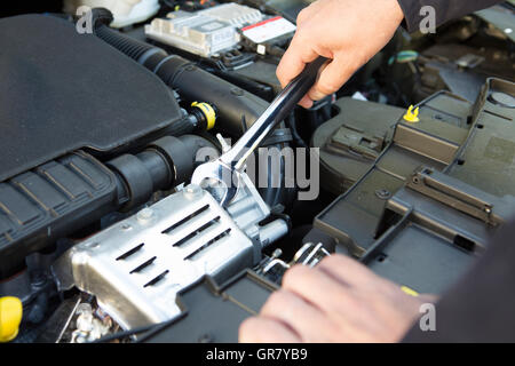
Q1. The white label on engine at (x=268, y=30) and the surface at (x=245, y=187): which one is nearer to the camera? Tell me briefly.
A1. I'd say the surface at (x=245, y=187).

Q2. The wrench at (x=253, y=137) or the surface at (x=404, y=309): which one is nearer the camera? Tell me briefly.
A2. The surface at (x=404, y=309) is closer.

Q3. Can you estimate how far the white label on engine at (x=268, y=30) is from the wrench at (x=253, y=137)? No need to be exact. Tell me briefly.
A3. That's roughly 0.39 m.

